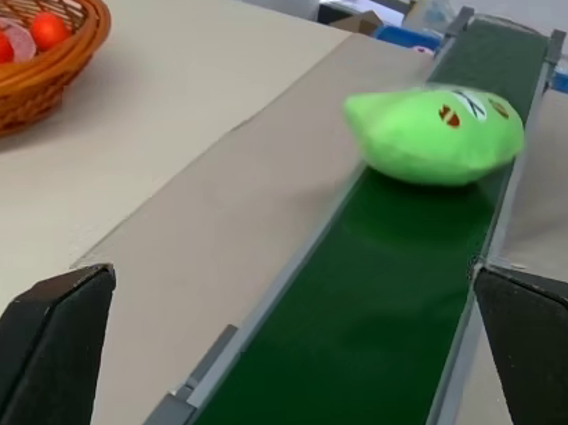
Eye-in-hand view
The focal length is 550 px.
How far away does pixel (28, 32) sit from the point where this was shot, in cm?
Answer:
43.7
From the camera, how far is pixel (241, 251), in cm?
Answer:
32.9
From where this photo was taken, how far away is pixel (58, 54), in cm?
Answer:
36.7
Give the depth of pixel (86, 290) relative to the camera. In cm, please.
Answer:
8.4
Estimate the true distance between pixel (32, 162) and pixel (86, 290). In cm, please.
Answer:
33.0
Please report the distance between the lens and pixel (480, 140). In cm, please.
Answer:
28.9
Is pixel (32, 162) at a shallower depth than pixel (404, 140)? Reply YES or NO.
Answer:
NO
